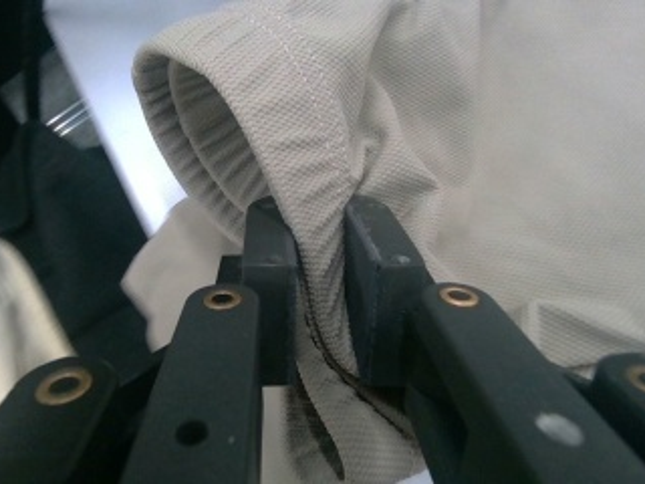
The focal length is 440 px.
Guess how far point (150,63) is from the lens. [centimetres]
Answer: 11.9 cm.
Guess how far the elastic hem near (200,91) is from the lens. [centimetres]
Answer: 12.8 cm.
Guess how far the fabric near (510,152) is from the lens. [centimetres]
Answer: 16.1 cm.
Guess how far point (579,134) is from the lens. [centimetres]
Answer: 15.5 cm.
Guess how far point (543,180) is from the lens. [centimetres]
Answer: 15.1 cm.
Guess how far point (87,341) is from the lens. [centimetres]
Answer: 17.5 cm.
